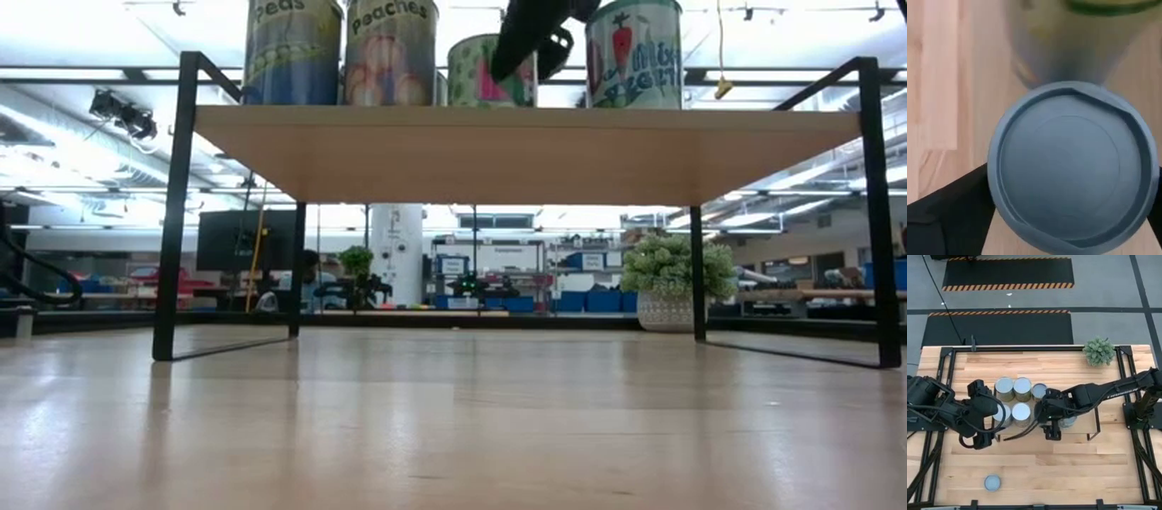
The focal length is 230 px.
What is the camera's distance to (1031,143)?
87 mm

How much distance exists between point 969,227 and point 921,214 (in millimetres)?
19

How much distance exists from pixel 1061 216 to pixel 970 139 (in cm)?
22.4

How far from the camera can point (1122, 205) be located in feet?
0.273

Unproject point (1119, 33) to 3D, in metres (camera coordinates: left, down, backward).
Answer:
(-0.026, -0.028, -0.068)

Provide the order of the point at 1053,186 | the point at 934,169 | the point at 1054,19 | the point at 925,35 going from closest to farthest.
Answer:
the point at 1054,19 → the point at 1053,186 → the point at 934,169 → the point at 925,35

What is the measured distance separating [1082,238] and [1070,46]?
2.66 inches

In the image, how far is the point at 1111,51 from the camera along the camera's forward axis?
8.0cm

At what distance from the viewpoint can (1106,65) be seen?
0.094 m

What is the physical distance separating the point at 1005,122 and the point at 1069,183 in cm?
3.3

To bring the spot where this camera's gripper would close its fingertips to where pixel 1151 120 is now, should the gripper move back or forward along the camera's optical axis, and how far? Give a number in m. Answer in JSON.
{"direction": "forward", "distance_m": 0.035}

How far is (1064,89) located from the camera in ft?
0.284

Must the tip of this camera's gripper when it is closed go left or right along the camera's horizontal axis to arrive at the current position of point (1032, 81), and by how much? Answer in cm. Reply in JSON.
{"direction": "left", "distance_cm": 1.8}

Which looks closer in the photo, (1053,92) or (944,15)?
(1053,92)

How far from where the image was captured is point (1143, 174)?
85 mm

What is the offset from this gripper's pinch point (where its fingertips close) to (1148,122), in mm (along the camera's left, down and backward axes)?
(-56, -22, -35)

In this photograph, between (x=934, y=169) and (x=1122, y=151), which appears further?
(x=934, y=169)

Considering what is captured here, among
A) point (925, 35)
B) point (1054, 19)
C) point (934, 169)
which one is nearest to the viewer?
point (1054, 19)

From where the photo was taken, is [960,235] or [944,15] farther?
[944,15]

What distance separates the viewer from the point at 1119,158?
0.282 feet

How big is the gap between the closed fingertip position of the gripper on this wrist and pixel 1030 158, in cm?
2.9

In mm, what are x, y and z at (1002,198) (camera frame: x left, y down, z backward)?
(11, 25, -82)

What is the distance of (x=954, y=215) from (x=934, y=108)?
0.257 metres

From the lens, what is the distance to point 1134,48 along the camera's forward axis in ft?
0.495

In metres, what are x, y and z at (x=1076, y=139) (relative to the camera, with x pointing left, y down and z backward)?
(-0.016, 0.004, -0.087)

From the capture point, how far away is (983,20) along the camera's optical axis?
6.03 inches

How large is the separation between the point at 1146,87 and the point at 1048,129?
9.4 cm
